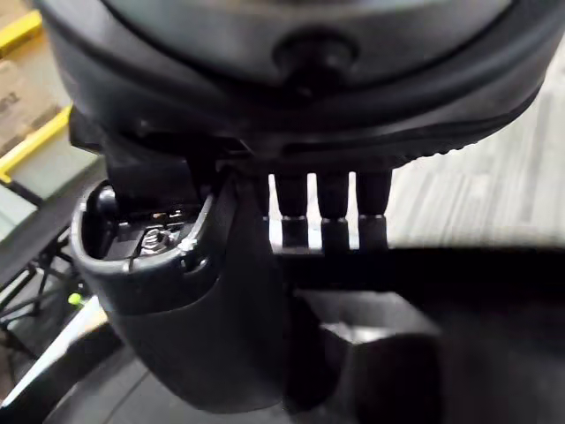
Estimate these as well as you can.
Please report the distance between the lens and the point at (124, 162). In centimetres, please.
5.6
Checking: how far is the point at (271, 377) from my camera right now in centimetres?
7.6
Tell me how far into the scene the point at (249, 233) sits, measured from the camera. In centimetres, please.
6.8
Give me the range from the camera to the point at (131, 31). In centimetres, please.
4.4
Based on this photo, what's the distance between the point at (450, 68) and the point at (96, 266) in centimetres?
7.3
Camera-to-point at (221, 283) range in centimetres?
5.5
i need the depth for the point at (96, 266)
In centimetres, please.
4.6
